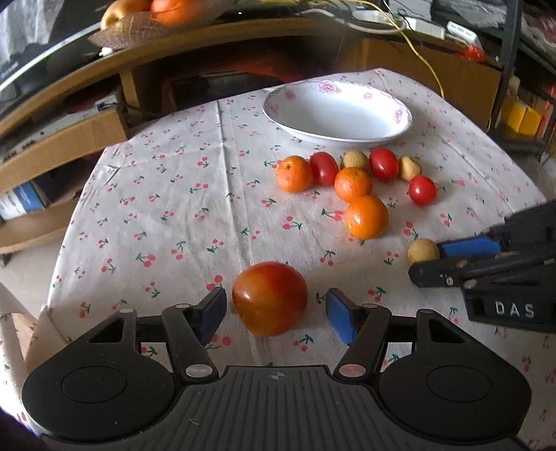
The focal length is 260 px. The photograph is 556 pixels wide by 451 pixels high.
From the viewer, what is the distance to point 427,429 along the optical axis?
3.6 centimetres

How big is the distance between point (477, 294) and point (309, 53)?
1.749 feet

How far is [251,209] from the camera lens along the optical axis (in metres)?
0.219

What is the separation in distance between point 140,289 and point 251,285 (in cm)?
9.7

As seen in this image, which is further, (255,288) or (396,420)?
(255,288)

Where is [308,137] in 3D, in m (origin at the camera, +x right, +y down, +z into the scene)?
(0.030, -0.093, 0.237)

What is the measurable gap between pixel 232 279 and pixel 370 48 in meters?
0.451

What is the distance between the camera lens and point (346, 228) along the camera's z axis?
0.201m

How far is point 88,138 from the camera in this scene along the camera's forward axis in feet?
0.990

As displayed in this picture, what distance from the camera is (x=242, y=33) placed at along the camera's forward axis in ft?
0.947

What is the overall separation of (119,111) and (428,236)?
1.352 ft

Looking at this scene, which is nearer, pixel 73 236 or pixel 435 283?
pixel 435 283

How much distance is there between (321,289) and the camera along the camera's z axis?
170 mm

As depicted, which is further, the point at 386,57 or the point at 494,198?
the point at 386,57

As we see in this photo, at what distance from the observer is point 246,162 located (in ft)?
0.859

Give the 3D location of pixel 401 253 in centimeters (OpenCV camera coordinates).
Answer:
(9.6, 1.5, 18.3)

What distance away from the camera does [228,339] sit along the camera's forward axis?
15.0 cm

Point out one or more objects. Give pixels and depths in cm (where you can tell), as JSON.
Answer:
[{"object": "yellow cord", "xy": [420, 56]}, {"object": "fruit basket", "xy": [138, 24]}, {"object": "cardboard box", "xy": [428, 78], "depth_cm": 39.0}, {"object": "large red-orange tomato", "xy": [269, 298], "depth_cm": 12.9}, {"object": "cloth-covered table", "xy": [166, 194], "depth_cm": 23.8}]
